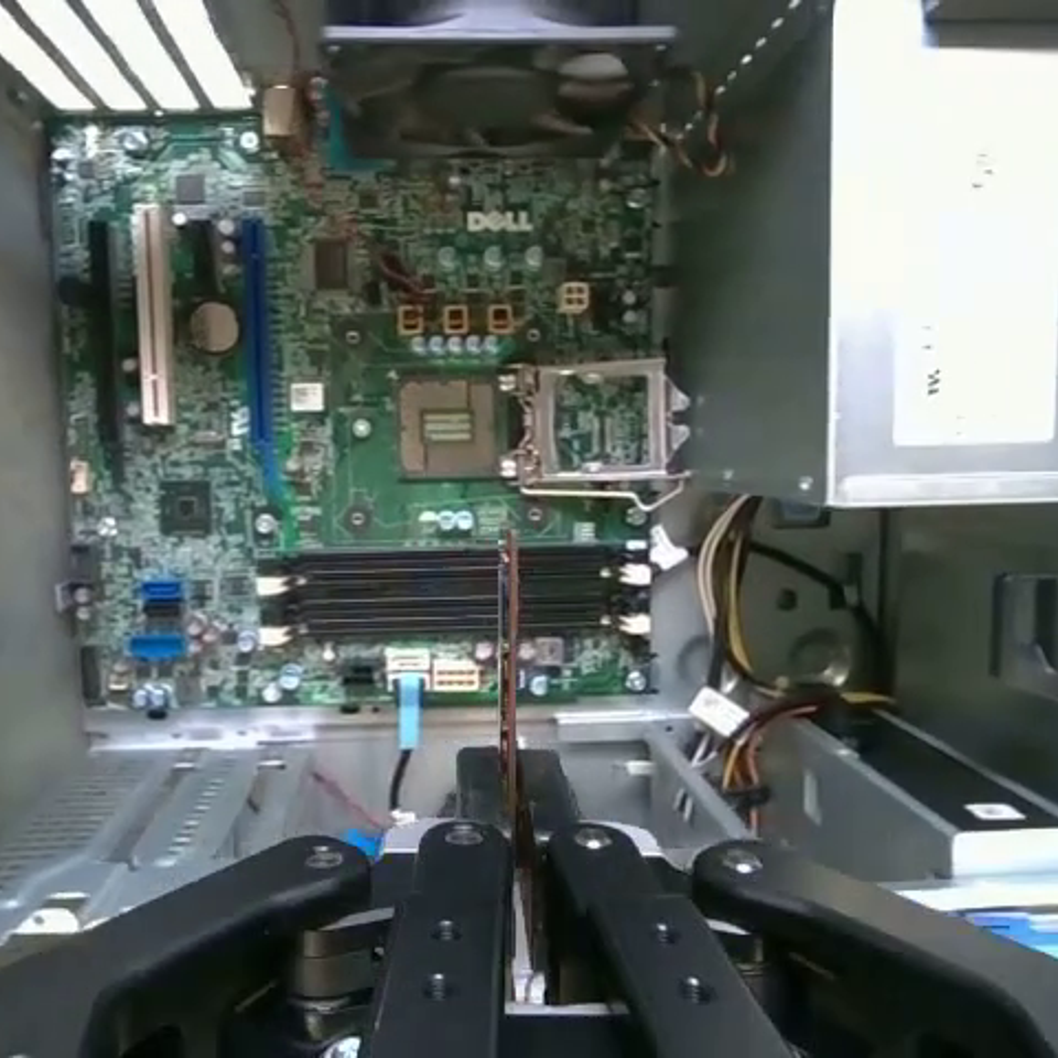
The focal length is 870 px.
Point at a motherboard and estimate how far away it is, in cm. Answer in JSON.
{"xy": [344, 369], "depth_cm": 36.4}
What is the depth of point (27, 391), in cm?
33.6
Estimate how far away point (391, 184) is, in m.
0.36
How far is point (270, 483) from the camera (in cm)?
36.7
